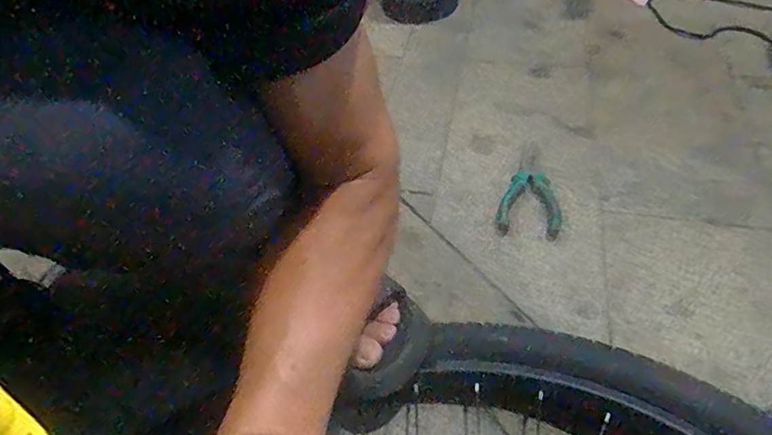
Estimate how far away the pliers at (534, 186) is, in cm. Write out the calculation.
Edge pixels: (529, 143), (554, 240)
Physical size across the view ≈ 12.2 cm
Size in the image = √((554 - 529)² + (240 - 143)²) = 100 px
Focal length ≈ 520 px
Depth = focal length · physical size / size in the image = 520 · 12.2 / 100 = 63.4 cm
